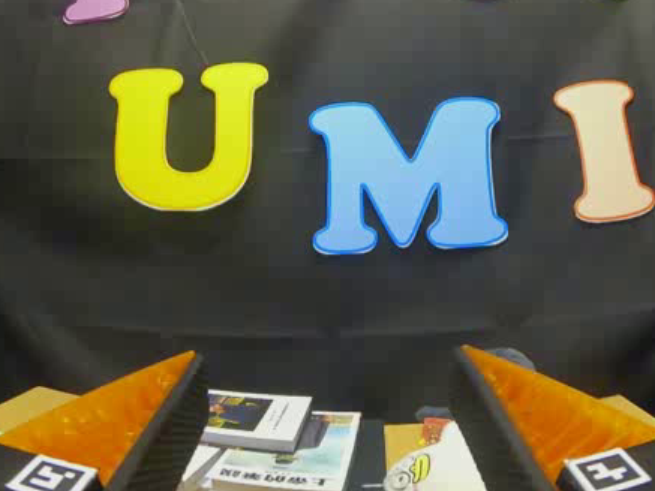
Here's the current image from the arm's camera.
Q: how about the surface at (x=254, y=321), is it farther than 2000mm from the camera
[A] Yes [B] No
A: [B]
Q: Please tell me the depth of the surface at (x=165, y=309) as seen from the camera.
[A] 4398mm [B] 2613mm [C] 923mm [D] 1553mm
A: [C]
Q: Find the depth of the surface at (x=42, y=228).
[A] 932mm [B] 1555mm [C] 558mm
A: [A]
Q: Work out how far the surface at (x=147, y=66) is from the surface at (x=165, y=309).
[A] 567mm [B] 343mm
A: [A]
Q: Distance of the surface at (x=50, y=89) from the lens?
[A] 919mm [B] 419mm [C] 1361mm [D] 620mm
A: [A]
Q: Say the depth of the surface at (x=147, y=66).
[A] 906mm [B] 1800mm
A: [A]
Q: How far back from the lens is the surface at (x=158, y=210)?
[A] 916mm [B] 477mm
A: [A]
